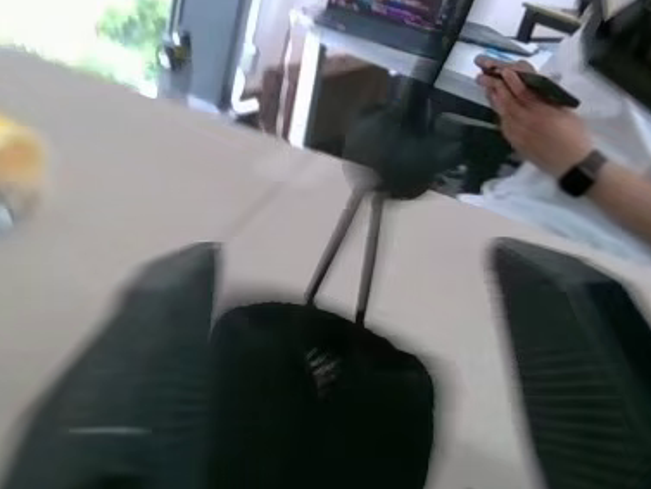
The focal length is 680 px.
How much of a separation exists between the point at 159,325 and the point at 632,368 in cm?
5.0

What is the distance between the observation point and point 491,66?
0.881 metres

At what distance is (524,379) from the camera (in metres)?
0.095

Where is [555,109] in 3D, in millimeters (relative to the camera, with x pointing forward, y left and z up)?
(848, -283, 167)

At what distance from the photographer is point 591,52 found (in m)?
0.128

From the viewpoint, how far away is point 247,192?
1.816ft

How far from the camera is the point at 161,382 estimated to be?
0.227 feet

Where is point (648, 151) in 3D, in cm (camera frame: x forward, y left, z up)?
(90.6, -42.2, 12.3)

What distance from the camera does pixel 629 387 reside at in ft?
0.230

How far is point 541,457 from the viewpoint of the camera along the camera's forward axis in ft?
0.280

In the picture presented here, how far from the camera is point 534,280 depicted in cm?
9.2

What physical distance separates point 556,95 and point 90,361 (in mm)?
864

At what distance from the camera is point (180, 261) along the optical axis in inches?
3.64

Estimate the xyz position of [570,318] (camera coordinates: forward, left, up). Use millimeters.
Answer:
(80, -28, -8)
